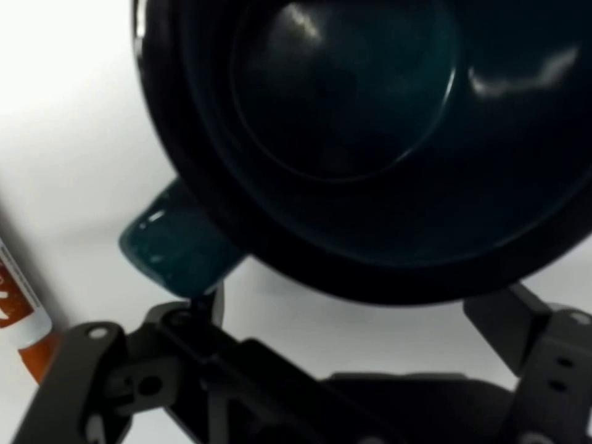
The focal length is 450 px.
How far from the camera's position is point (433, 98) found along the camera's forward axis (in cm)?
15.8

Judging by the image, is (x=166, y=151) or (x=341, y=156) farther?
(x=341, y=156)

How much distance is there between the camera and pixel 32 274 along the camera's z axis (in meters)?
0.172

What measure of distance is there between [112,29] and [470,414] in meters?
0.156

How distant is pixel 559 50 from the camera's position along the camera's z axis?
0.110 m

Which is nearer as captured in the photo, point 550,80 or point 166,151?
point 166,151

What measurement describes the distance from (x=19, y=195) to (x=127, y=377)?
9.9cm

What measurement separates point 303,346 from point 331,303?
23mm

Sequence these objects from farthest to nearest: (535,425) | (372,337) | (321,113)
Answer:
(372,337) → (321,113) → (535,425)

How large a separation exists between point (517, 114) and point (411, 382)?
0.243 feet

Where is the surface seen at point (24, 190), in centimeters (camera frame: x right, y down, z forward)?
(-10.3, -1.2, 16.4)

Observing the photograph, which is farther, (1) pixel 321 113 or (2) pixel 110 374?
(1) pixel 321 113

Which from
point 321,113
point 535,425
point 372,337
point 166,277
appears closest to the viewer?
point 535,425

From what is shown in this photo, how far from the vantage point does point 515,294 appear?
13.6 centimetres

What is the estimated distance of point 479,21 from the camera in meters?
0.137

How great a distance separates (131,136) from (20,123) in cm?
4.0

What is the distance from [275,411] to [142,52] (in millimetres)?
66

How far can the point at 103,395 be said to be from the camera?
0.090 metres

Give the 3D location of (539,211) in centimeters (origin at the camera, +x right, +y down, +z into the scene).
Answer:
(4.9, -0.2, 9.5)

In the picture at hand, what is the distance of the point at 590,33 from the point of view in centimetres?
10.2

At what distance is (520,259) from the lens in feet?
0.307

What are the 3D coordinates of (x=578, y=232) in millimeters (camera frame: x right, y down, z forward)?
(55, 2, 93)

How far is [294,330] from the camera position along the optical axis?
0.625 ft
